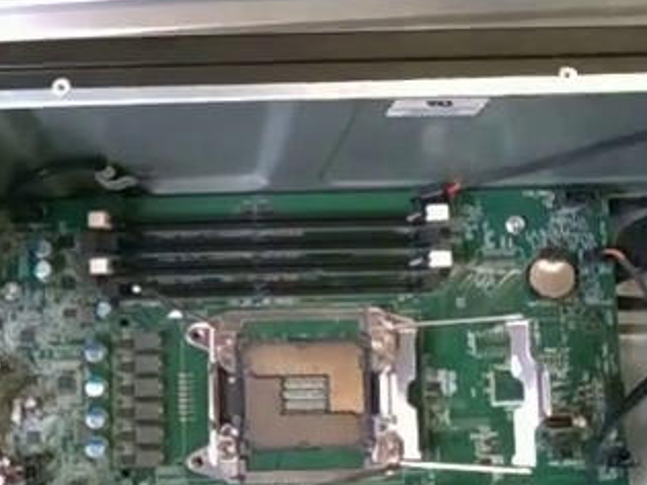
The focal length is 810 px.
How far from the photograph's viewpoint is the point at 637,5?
0.431 meters

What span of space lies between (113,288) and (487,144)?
0.531 ft

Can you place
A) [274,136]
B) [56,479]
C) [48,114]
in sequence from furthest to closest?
[56,479] → [274,136] → [48,114]

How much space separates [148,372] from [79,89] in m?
0.164

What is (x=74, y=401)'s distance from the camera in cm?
34.4

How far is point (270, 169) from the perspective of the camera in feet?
1.112

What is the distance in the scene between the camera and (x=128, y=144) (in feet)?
0.982

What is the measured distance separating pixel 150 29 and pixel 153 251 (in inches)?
4.52

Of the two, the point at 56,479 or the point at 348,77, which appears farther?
the point at 56,479

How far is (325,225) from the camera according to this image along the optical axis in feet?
1.216

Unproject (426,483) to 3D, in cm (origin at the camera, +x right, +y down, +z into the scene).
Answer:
(4.5, 10.7, 35.9)

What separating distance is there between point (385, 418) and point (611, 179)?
14.1cm

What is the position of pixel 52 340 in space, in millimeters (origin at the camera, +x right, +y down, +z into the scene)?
(-121, 43, 347)

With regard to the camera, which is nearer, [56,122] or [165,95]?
[165,95]

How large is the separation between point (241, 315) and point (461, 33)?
0.568 feet

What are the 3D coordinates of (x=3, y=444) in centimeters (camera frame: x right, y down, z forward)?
(-14.1, 8.9, 33.6)

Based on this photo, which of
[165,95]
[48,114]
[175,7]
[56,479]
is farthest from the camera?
[175,7]

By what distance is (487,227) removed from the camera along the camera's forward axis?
384 mm

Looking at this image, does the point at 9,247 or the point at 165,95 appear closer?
the point at 165,95

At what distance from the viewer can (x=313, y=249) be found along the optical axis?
369 mm

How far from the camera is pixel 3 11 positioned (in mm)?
388

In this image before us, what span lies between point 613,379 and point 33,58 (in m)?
0.285

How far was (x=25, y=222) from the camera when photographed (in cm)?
35.5
